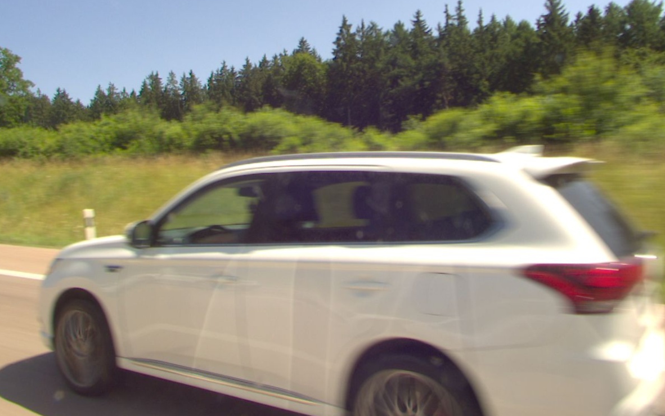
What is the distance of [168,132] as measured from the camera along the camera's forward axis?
2978cm

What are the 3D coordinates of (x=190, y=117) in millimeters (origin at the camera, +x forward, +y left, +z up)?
(30087, 7721, 4732)

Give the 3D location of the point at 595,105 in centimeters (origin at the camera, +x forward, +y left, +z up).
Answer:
(2002, -969, 362)

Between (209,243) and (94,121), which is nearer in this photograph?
(209,243)

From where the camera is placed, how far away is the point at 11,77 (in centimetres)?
7983

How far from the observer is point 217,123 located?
27.5 m

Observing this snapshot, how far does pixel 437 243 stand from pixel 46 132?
141 feet

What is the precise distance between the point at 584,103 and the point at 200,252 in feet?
62.8

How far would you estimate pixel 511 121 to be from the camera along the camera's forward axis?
1981cm

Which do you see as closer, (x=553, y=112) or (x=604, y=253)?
(x=604, y=253)

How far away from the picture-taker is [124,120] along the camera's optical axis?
33.1 metres

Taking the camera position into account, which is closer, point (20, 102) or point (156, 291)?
point (156, 291)

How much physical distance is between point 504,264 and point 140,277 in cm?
267

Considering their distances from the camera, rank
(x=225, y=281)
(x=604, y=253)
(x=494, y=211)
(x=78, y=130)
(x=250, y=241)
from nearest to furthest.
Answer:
(x=604, y=253), (x=250, y=241), (x=225, y=281), (x=494, y=211), (x=78, y=130)

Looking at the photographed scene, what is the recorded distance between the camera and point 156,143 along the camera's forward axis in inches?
1173

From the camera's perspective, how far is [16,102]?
7880cm

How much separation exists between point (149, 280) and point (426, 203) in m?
2.00

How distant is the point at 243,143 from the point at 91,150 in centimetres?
1044

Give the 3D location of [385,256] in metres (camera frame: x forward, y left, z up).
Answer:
(2.83, -0.27, -0.24)

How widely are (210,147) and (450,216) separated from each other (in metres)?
25.6

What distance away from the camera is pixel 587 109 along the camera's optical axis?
1981cm

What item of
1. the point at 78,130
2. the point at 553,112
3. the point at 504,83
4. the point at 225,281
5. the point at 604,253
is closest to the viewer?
the point at 604,253

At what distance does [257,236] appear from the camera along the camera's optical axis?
306 centimetres
